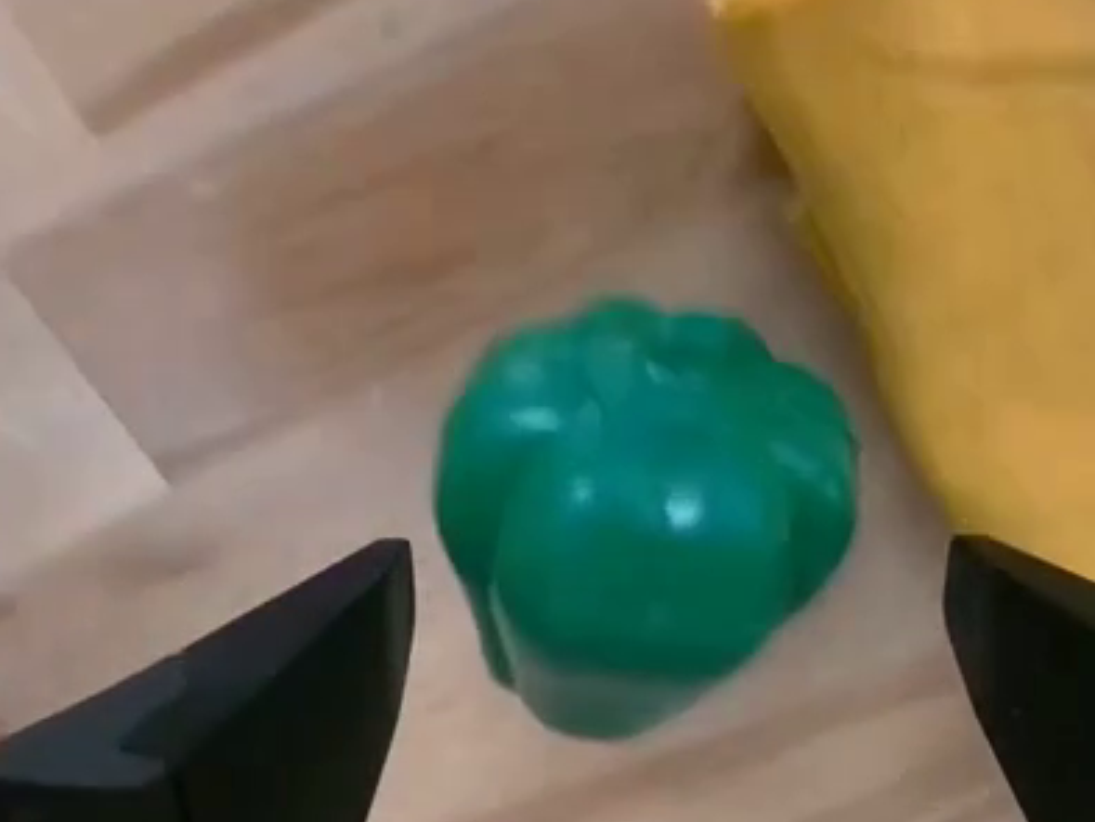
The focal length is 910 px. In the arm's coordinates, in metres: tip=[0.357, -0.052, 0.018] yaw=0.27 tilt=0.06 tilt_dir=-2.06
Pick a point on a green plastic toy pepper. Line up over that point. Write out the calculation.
Green plastic toy pepper: pixel (647, 450)
Where the gripper would land: (693, 575)
Offset right in the picture ≈ -0.006 m
Offset up in the picture ≈ 0.022 m
Picture right, in the arm's axes = (cos(yaw), sin(yaw)) = (cos(0.27), sin(0.27)) = (0.964, 0.267)
Picture up, in the arm's axes = (-sin(yaw), cos(yaw)) = (-0.267, 0.964)
Move = offset right × picture right + offset up × picture up = -0.006 × (0.964, 0.267) + 0.022 × (-0.267, 0.964) = (-0.012, 0.020) m
Target = tip + move = (0.357, -0.052) + (-0.012, 0.020) = (0.345, -0.032) m
Length of the move = √((-0.012)² + 0.020²) = 0.023 m
Lined up already (within 0.02 m)? 0.023 ≥ 0.02, so no
